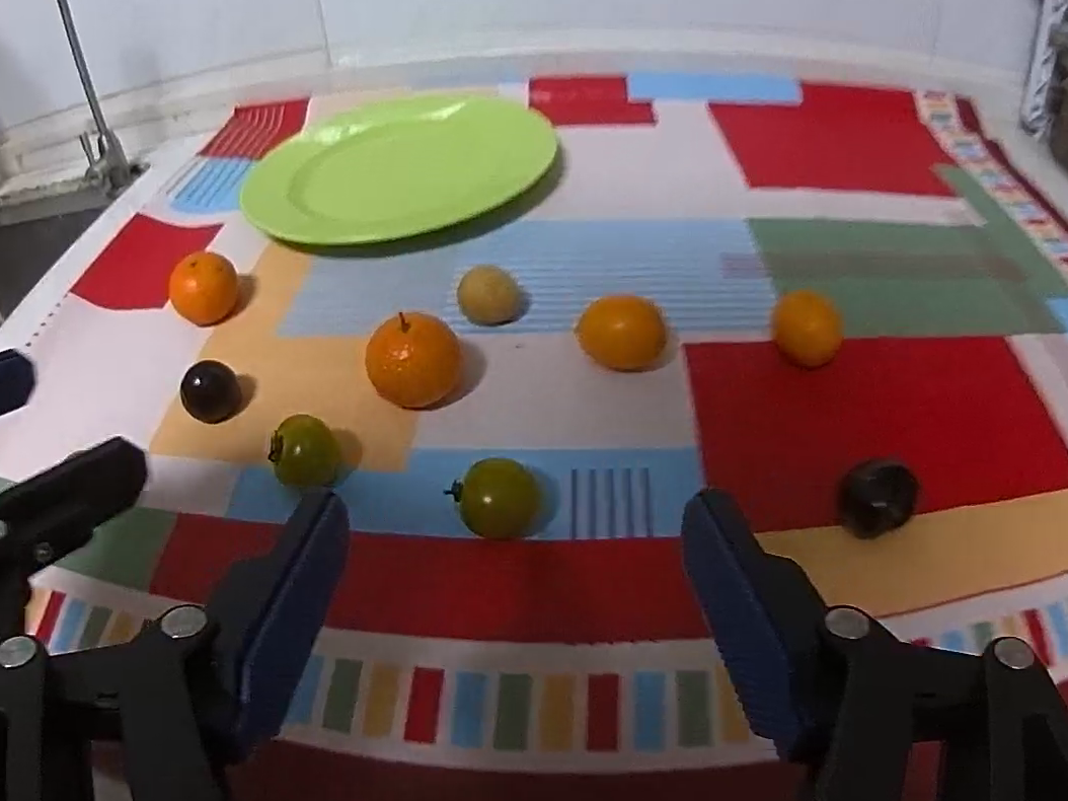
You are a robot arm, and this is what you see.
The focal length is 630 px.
Question: Would a small pan to the left move the patchwork cloth at pixel column 882, row 433 closer to the edge of the picture?
Answer: Yes.

Question: After a horizontal flip of this frame, like a selfie preview, where would the patchwork cloth at pixel column 882, row 433 appear: right or left?
Answer: Left.

